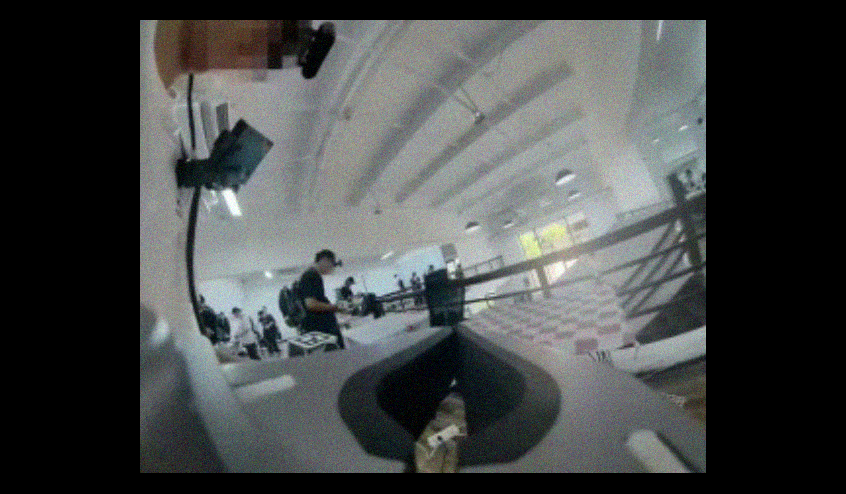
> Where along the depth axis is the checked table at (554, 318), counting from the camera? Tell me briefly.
About 0.75m from the camera.
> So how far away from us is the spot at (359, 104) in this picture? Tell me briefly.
Roughly 2.41m from the viewpoint.
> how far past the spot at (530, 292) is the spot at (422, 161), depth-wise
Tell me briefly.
About 3.01m further away.
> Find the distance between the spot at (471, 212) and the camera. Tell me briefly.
6.42m.
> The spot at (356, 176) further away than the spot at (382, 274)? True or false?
False.
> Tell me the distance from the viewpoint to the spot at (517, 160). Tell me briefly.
Depth: 4.58m.
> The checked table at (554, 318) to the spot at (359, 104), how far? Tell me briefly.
3.51m
